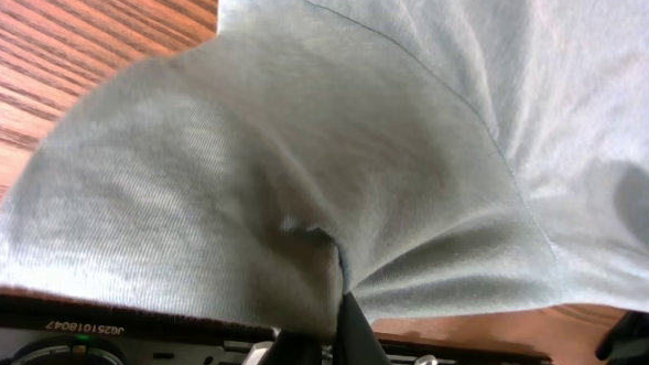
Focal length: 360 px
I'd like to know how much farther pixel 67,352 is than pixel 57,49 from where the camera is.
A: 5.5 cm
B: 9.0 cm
A
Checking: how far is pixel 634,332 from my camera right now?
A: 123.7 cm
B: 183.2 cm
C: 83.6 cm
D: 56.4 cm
D
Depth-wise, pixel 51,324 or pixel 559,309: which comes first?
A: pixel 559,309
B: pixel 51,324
B
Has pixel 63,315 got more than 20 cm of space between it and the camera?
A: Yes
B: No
A
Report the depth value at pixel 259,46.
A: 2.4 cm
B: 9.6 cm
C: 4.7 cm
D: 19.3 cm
D
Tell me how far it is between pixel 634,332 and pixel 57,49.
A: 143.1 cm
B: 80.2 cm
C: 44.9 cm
B
